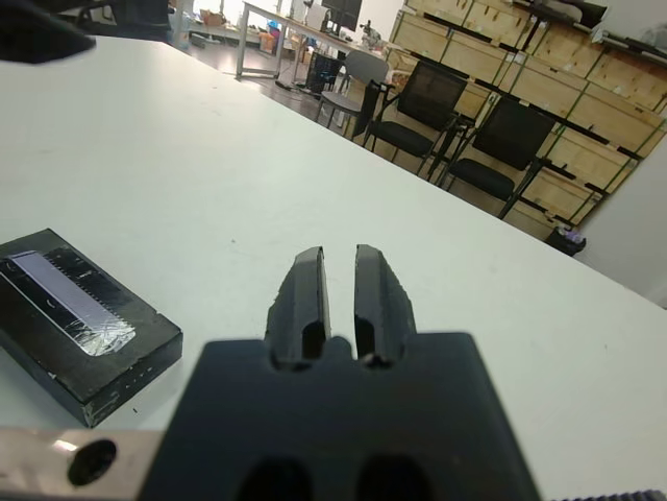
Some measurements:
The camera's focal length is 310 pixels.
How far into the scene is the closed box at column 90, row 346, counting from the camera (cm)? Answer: That's 15.2 centimetres.
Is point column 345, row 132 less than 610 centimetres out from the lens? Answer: Yes.
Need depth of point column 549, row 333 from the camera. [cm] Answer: 33.4 centimetres or so.
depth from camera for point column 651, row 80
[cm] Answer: Estimated at 189.1 centimetres.
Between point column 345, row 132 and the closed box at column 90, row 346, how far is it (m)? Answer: Estimated: 2.773 metres.
